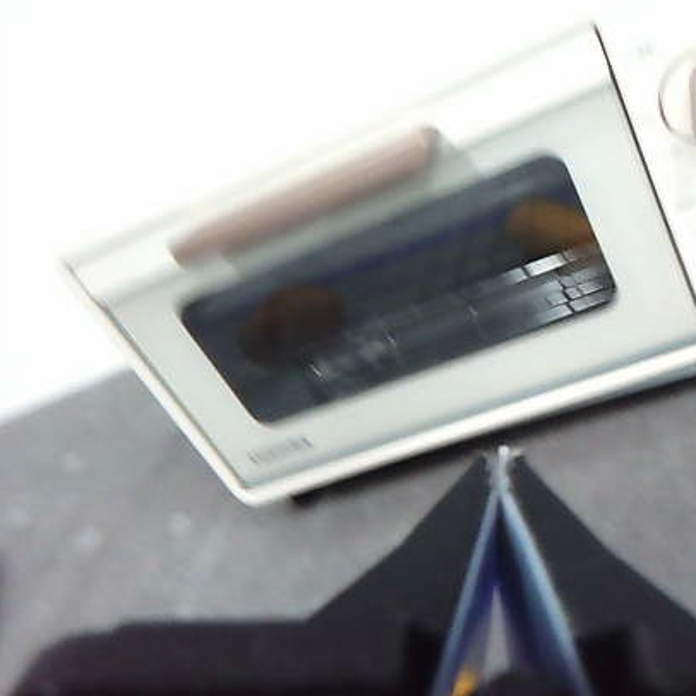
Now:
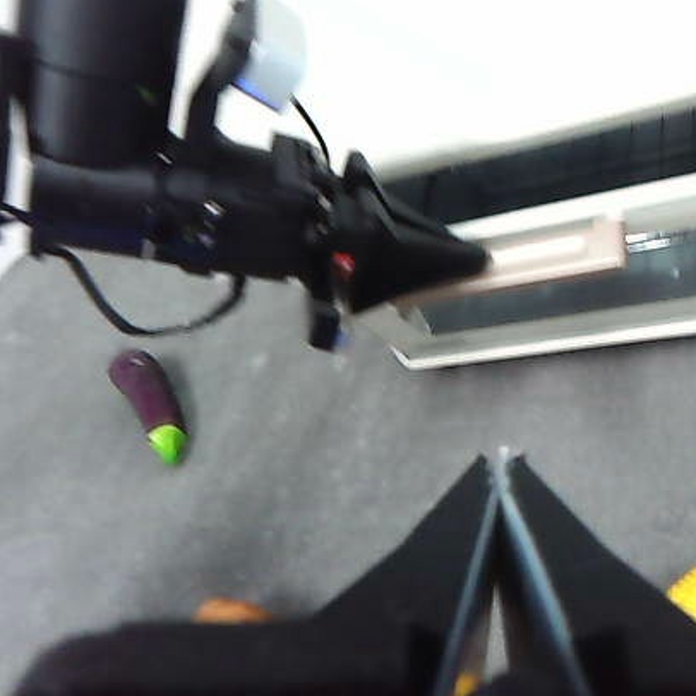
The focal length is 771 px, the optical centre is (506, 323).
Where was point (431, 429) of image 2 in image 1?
[271, 578]
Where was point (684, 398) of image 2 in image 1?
[582, 482]
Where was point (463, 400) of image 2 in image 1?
[317, 536]
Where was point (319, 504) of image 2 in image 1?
out of view
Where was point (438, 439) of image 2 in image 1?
[278, 589]
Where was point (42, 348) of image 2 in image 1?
out of view
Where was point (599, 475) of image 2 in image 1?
hidden
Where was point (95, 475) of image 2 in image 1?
out of view
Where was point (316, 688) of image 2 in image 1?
on the gripper
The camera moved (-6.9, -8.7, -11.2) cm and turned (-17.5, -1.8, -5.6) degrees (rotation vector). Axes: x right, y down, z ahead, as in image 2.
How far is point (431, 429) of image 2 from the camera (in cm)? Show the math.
In image 1: (271, 578)
Lens distortion: small
With the camera's turn undone = (271, 578) rotated by (17.5, 1.8, 5.6) degrees = (296, 312)
Disparity in x = 296 - 431 = -135 px
Pixels from centre = 296 - 506 = -210 px
Depth = (focal length × move right - pixels from centre × move ahead) / disparity = (771 × (-6.9) - (-210) × (-11.2)) / (-135) = (-5319.9 - 2352) / (-135) = -7671.9 / (-135) = 56.8 cm
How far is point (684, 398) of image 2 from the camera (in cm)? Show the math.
In image 1: (582, 482)
Lens distortion: small
With the camera's turn undone = (582, 482) rotated by (17.5, 1.8, 5.6) degrees = (601, 252)
Disparity in y = 252 - 398 = -146 px
Pixels from centre = 252 - 323 = -71 px
Depth = (focal length × move down - pixels from centre × move ahead) / disparity = (771 × (-8.7) - (-71) × (-11.2)) / (-146) = (-6707.7 - 795.2) / (-146) = -7502.9 / (-146) = 51.4 cm
